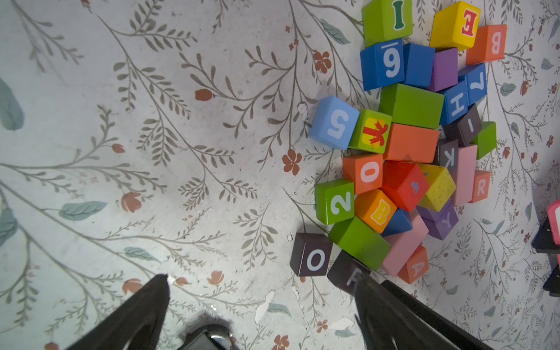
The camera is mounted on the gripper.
Would turning the camera to the left make the yellow block near <456, 21> drift toward the edge of the frame? yes
If your eyes travel up the frame, which of the yellow block near <456, 21> or the long pink block near <405, 242> is the final one they meet? the yellow block
